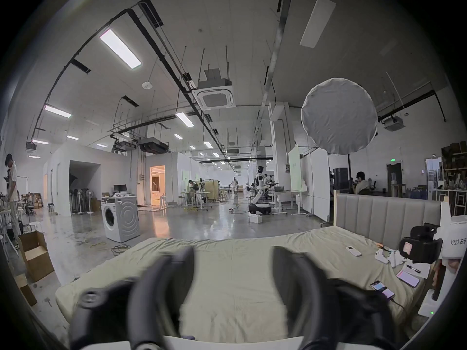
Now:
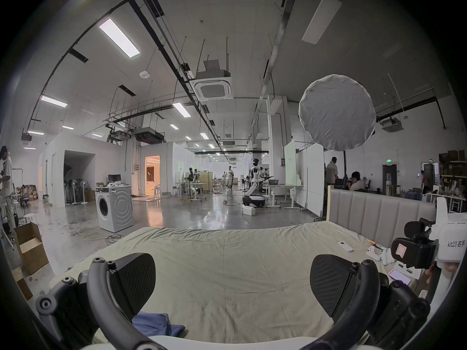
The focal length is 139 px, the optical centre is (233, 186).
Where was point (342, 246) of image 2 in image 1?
[350, 251]
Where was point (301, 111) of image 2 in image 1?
[304, 117]
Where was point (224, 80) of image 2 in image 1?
[226, 89]
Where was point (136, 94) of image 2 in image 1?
[139, 105]
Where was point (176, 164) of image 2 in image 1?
[181, 173]
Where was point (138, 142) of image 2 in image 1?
[143, 153]
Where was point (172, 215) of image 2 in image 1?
[178, 224]
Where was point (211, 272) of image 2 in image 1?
[219, 282]
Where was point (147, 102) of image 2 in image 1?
[151, 112]
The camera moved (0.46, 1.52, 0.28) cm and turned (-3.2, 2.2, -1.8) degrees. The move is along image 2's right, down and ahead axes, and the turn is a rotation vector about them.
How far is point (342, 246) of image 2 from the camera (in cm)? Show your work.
In image 1: (350, 251)
Lens distortion: too large to triangulate
Estimated depth ≈ 71.1 cm
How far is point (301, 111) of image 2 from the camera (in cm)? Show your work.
In image 1: (304, 117)
Lens distortion: too large to triangulate
Estimated depth ≈ 119.9 cm
